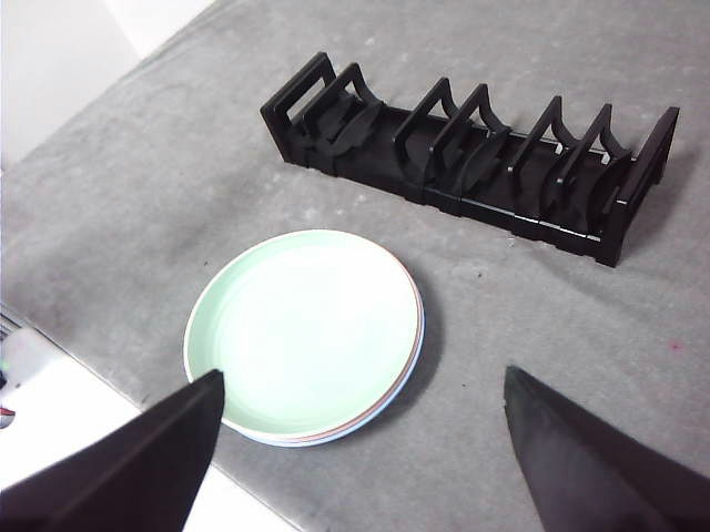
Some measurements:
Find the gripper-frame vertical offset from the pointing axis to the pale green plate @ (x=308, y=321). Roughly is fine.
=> It's 0.15 metres down in the gripper's frame.
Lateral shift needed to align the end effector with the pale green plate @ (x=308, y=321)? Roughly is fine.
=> It's 0.05 metres to the left.
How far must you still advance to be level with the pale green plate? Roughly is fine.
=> The pale green plate: 0.31 metres.
